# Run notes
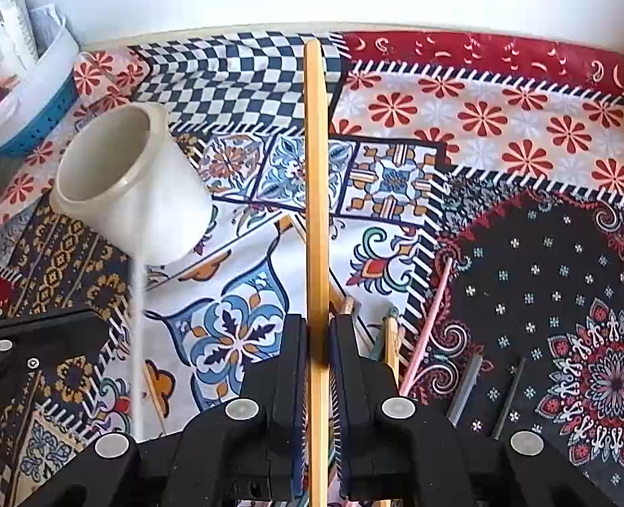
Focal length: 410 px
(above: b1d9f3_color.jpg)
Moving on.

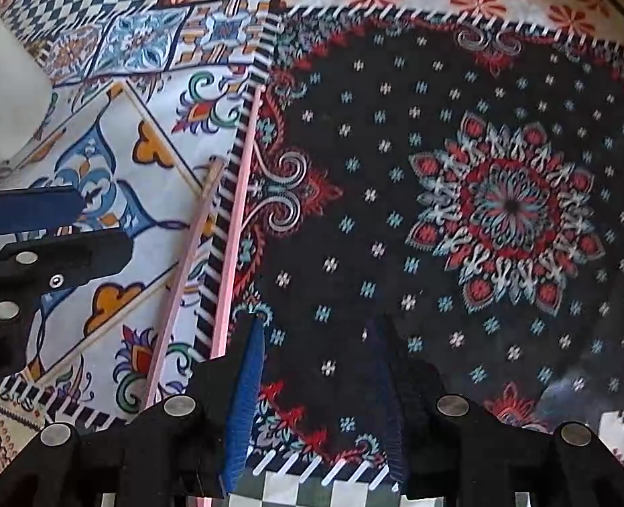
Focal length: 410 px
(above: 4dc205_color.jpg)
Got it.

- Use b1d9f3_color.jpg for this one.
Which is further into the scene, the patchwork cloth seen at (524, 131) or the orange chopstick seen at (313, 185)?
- The patchwork cloth, I'd say.
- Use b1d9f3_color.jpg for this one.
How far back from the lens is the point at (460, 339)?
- About 23.3 centimetres from the camera.
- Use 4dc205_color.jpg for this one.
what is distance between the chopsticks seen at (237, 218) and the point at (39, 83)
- Around 19.0 centimetres, point to point.
